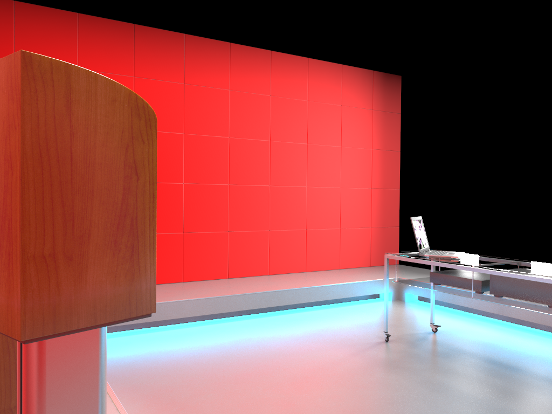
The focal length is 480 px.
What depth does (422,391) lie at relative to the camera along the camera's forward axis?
2.76m

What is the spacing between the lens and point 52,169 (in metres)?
0.70

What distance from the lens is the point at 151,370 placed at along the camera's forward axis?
3.05 m

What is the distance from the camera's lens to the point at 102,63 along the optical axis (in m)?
4.39

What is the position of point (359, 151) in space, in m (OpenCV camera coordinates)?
(1.05, -0.69, 5.98)

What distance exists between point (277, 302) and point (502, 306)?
199 cm

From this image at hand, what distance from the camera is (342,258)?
587 centimetres

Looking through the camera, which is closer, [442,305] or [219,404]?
[219,404]

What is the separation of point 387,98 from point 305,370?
4.18 metres

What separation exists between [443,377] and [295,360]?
0.96 metres

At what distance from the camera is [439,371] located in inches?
121

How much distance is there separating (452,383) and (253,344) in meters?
1.44

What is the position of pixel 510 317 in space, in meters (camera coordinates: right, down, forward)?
(2.13, 1.00, 4.34)

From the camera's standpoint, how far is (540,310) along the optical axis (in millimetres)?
2724

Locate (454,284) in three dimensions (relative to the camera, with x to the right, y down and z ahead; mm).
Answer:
(1248, 546, 3349)

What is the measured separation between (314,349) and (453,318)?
1.69 meters

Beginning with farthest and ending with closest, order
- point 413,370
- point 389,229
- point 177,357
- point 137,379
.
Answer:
1. point 389,229
2. point 177,357
3. point 413,370
4. point 137,379

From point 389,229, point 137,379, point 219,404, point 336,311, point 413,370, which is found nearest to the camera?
point 219,404

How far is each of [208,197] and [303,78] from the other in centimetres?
181

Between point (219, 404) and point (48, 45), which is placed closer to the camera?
point (219, 404)

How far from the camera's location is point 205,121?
194 inches

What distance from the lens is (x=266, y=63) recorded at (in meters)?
5.27

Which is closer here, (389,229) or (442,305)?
(442,305)
